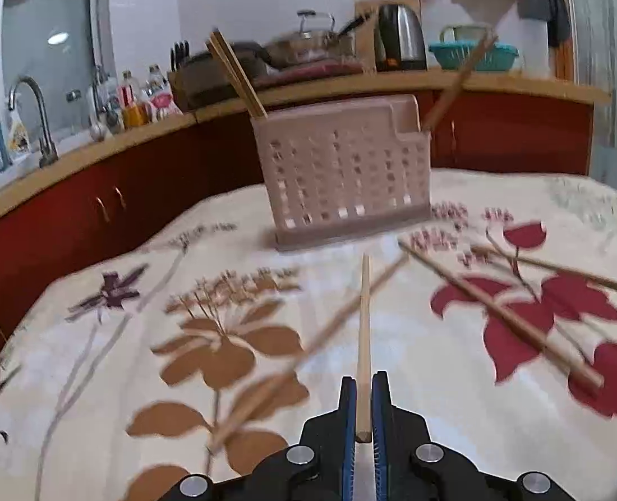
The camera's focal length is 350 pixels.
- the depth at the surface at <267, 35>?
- The surface at <267, 35> sits about 133.8 cm away.
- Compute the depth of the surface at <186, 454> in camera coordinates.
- Estimated at 17.2 cm.
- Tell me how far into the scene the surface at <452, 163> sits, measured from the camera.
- About 75.1 cm.
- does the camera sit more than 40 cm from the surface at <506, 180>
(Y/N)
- Y
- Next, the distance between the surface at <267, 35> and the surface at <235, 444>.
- Somewhere around 160.5 cm.
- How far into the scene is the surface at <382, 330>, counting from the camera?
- Somewhere near 24.0 cm.
